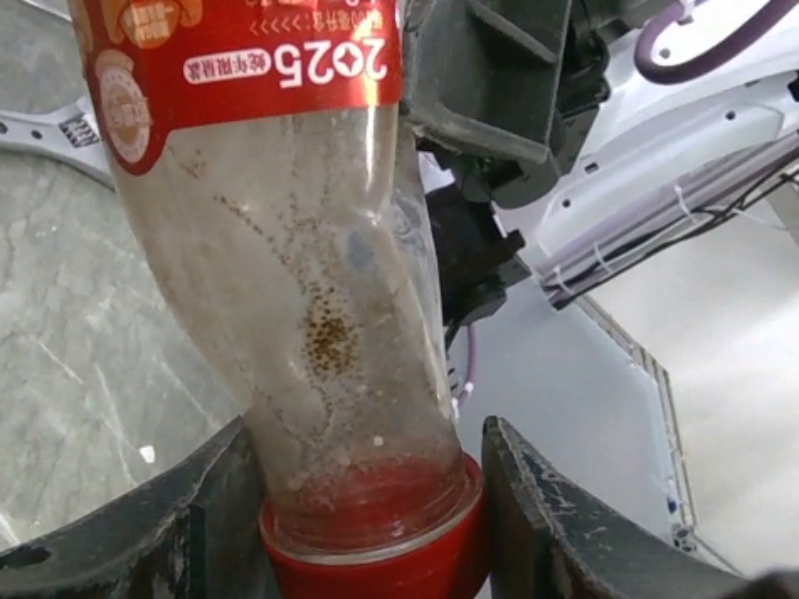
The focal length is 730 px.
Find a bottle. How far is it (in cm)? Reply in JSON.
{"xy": [234, 26], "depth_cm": 8.8}
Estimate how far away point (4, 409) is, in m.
0.343
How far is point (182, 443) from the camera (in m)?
0.406
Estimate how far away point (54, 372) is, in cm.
37.0
